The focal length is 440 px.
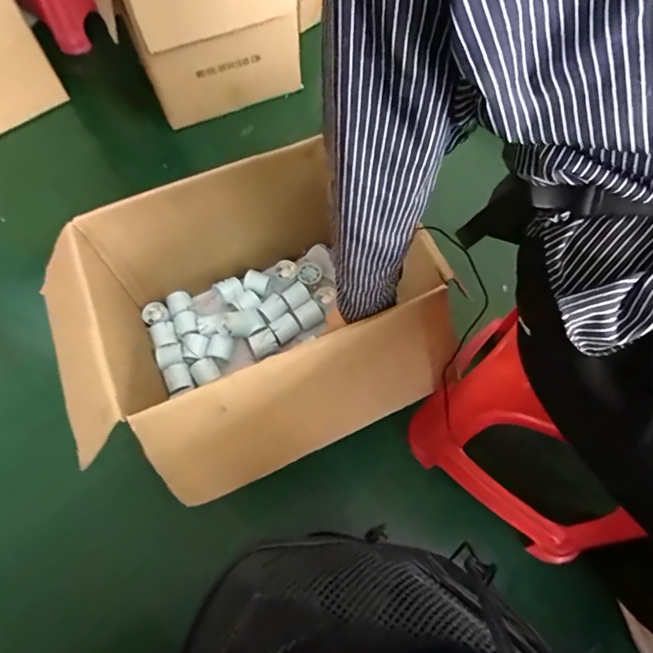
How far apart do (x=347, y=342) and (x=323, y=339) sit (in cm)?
3.4

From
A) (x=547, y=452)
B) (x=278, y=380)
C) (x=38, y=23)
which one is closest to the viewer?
(x=278, y=380)

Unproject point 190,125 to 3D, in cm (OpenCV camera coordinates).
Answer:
(-40.1, -59.1, 129.9)

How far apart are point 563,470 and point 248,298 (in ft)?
2.528

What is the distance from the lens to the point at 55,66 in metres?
1.496

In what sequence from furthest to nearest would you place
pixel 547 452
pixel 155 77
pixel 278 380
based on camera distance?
pixel 155 77 > pixel 547 452 > pixel 278 380

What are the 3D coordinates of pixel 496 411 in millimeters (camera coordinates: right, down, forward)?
(233, 116, 606)

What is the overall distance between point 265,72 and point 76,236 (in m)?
0.862

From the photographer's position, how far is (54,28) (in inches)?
57.65

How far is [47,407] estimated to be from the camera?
1232 millimetres

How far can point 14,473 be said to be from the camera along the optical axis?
3.971 ft

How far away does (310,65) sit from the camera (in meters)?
1.386

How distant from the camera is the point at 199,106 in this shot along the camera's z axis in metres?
1.259

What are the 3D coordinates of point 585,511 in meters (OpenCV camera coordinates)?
(0.499, 0.356, 0.850)

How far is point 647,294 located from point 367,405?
1.229 feet

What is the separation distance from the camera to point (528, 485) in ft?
3.081

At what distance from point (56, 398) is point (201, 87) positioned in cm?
95.8

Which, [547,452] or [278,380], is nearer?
[278,380]

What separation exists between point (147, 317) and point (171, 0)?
2.461 ft

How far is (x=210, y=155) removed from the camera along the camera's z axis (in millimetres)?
1301

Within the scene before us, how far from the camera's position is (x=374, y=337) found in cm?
63.3

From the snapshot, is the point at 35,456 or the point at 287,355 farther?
the point at 35,456

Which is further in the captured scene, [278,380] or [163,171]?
[163,171]
